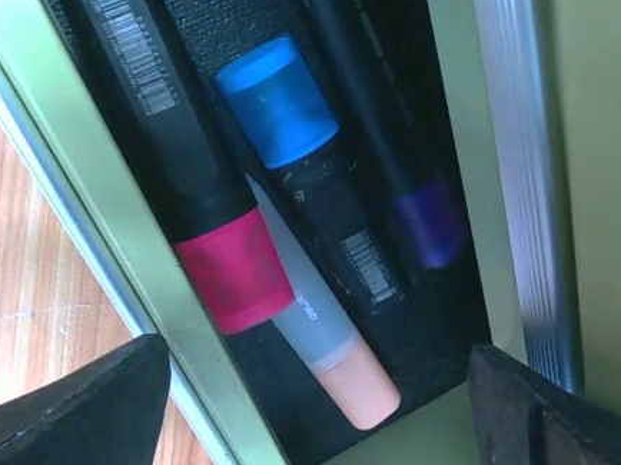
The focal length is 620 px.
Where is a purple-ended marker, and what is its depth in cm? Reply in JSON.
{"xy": [389, 139], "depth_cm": 20.2}
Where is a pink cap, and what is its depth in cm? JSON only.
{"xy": [175, 153], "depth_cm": 16.9}
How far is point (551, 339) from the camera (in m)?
0.11
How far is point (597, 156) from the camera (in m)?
0.08
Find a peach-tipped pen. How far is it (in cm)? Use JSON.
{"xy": [326, 341], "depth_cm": 22.6}
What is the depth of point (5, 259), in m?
0.20
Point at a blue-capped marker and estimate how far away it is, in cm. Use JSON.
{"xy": [284, 110], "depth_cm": 18.3}
